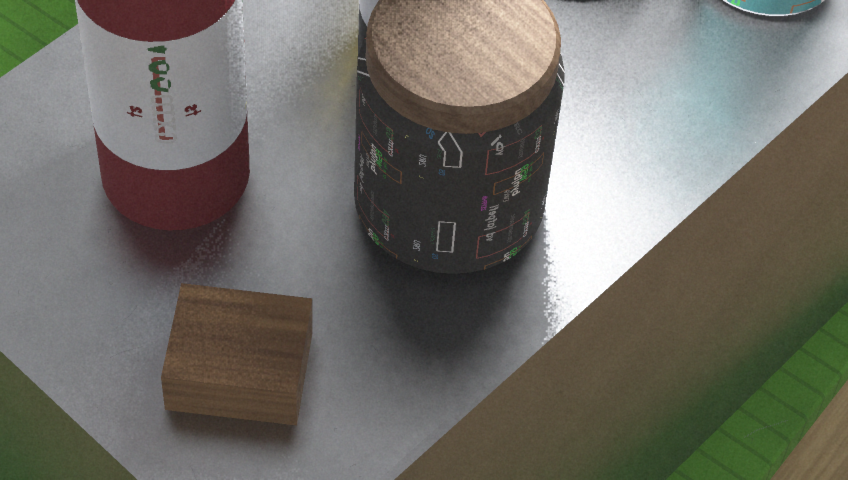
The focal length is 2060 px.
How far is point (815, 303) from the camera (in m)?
1.10
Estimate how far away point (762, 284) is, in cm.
99.0
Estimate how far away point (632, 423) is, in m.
0.97
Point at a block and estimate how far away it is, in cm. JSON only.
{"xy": [237, 354], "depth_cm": 75.8}
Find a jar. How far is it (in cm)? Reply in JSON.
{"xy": [456, 128], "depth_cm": 73.4}
